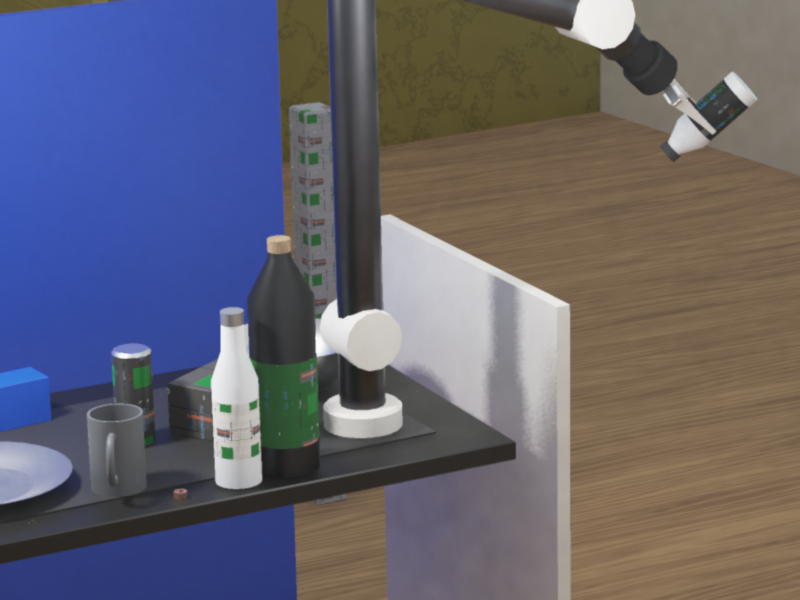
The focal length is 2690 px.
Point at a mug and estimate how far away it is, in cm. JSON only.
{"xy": [116, 450], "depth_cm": 343.3}
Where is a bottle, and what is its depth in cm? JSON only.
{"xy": [235, 408], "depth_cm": 343.7}
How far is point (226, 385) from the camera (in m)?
3.430
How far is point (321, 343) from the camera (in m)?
3.904
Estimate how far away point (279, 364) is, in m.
3.459
